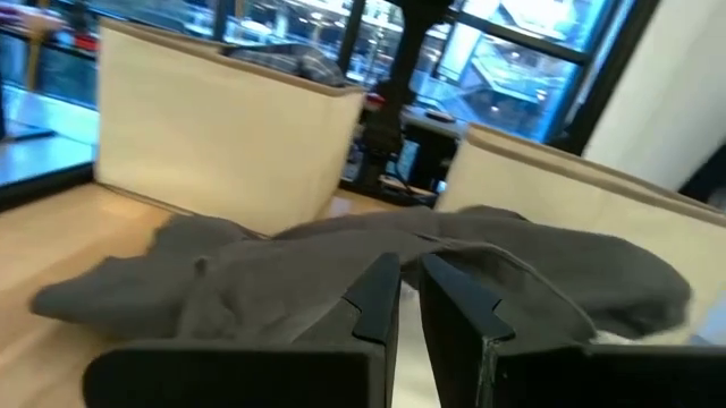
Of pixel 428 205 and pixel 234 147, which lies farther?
pixel 428 205

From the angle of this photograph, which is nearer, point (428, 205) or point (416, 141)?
point (428, 205)

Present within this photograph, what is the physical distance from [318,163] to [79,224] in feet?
0.881

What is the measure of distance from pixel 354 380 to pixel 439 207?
15.02 inches

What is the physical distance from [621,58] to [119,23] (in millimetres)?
697

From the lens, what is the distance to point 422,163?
3.564ft

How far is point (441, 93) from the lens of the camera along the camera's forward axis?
3.150 metres

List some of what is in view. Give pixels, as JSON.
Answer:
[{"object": "grey garment", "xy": [477, 255]}]

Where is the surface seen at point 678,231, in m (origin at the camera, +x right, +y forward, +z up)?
(0.306, 0.355, -0.024)

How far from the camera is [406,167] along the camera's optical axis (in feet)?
3.589

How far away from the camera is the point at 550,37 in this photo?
116.97 inches

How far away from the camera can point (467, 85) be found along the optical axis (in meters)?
3.120

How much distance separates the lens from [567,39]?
2973mm

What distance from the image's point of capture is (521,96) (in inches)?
123.64

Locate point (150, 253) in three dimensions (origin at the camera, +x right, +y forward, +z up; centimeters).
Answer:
(-18.9, 31.9, -4.0)

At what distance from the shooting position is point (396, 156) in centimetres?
74.8

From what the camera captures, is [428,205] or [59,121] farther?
[59,121]

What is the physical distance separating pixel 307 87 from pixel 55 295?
0.295m
